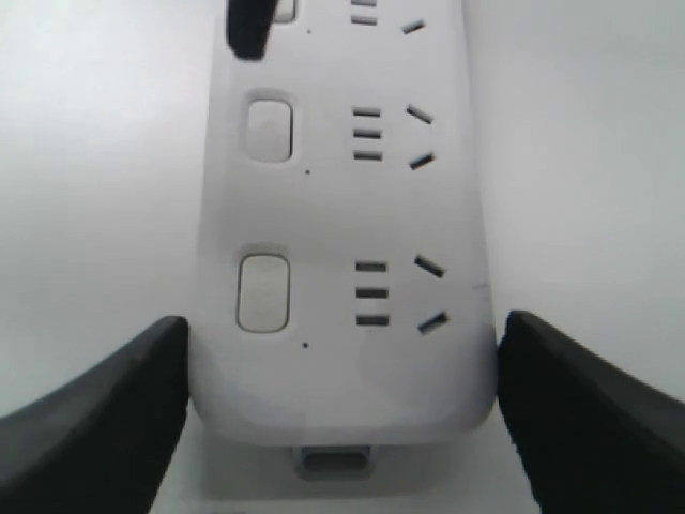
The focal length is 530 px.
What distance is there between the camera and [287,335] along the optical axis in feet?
0.379

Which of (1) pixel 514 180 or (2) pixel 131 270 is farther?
(1) pixel 514 180

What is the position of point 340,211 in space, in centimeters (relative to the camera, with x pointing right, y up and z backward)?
(0.0, 0.5, -12.7)

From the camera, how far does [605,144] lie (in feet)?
0.596

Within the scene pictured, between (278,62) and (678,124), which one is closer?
(278,62)

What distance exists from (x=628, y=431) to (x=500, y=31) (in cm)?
15.7

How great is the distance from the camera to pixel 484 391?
9.3cm

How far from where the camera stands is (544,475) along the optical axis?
6.9 centimetres

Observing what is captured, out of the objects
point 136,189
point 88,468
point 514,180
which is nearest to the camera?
point 88,468

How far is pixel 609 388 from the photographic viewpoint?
0.084 meters

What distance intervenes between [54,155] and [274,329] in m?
0.087

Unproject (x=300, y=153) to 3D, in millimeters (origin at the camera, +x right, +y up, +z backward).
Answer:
(-10, 20, -131)

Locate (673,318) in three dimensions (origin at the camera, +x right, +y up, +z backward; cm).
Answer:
(10.3, -2.6, -16.4)

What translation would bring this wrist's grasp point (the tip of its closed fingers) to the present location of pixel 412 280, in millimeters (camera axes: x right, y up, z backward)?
(15, 21, -4)

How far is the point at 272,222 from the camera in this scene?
0.124 metres

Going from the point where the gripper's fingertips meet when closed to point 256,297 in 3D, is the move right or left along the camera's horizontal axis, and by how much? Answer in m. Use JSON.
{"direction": "left", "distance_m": 0.020}

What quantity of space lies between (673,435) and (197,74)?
0.152 meters

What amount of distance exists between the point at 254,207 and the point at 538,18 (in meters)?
0.138

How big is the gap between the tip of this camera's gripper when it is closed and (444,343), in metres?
0.023

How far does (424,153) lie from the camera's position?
0.136 meters

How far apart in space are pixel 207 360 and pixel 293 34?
9.1 cm

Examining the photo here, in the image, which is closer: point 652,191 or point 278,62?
point 278,62

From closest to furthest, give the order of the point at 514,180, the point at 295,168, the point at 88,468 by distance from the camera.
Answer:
the point at 88,468, the point at 295,168, the point at 514,180

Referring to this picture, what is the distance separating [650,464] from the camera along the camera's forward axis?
0.061 m

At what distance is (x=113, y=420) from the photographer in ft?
0.243

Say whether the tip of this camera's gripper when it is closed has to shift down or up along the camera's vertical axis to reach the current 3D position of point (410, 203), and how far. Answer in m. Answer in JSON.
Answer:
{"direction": "up", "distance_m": 0.039}

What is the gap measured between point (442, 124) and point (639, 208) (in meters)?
0.082
